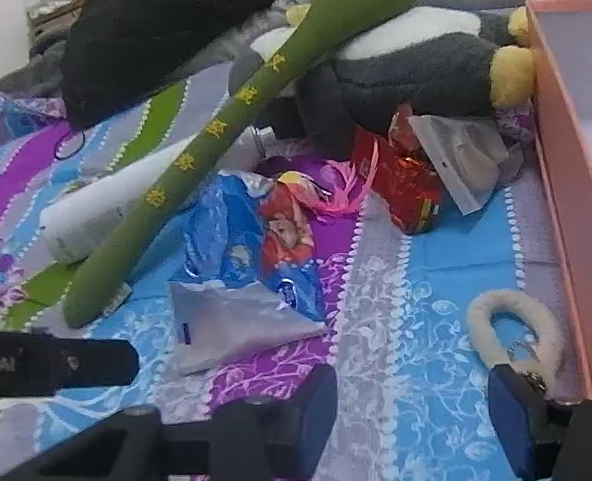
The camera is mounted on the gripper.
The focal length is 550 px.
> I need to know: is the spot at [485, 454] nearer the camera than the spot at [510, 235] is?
Yes
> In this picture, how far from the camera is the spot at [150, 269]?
About 0.447 meters
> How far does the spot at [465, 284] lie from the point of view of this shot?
About 0.335 meters
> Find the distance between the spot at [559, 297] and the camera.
About 0.304 meters
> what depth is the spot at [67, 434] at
About 0.314 meters
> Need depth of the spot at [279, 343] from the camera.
About 0.334 meters
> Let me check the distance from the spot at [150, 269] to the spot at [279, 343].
About 0.162 meters
